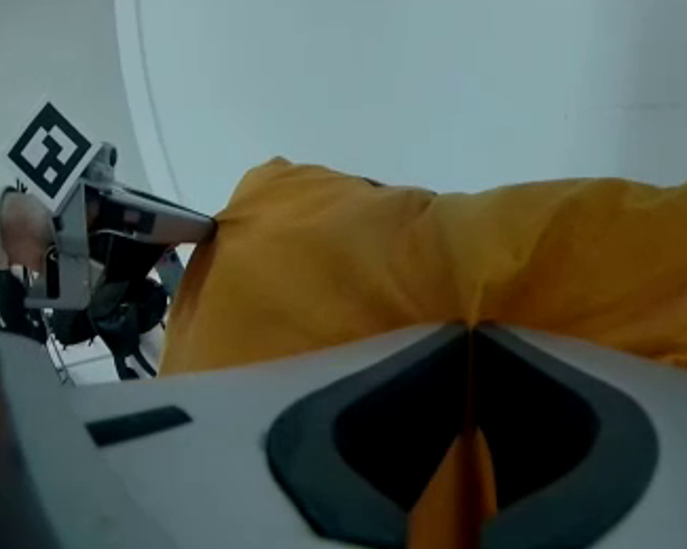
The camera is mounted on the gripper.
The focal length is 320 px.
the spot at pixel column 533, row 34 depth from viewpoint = 34 centimeters
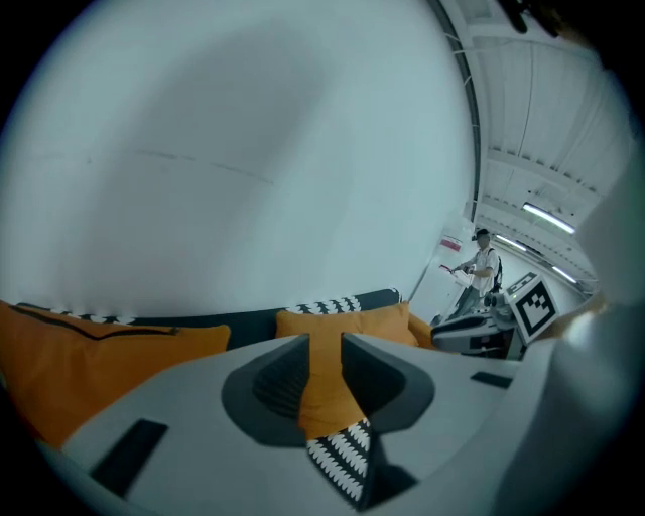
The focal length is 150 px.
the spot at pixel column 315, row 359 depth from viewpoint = 30 centimeters
